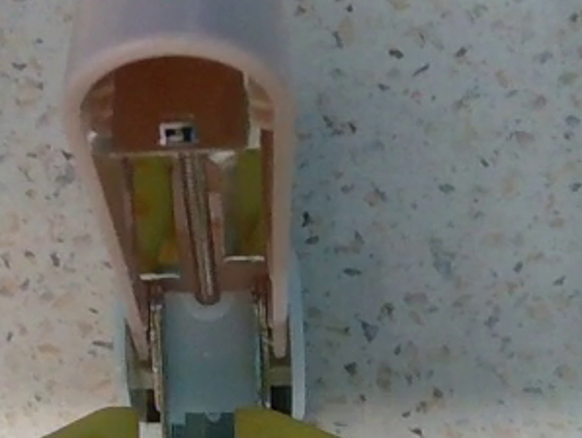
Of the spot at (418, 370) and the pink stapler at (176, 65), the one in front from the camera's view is the pink stapler at (176, 65).
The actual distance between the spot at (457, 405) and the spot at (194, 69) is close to 8.7 cm.
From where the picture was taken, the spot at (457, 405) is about 13.7 cm away.
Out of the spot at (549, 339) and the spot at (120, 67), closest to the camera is the spot at (120, 67).
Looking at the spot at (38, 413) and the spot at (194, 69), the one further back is the spot at (38, 413).
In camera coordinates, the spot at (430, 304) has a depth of 13.5 cm.
